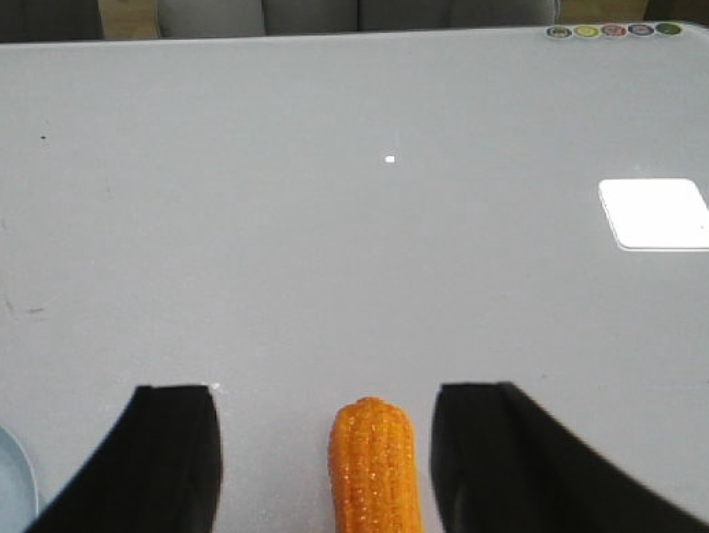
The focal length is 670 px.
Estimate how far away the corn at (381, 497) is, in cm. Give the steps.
Physical span ≈ 4.3 cm
Edge pixels: (334, 503), (419, 494)
Apparent span = √((419 − 334)² + (503 − 494)²) = 85 px
Depth = focal length × physical span ÷ apparent span = 670 × 4.3 ÷ 85 = 33.9 cm
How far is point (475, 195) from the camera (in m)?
0.550
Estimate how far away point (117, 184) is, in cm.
58.6
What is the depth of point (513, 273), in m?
0.487
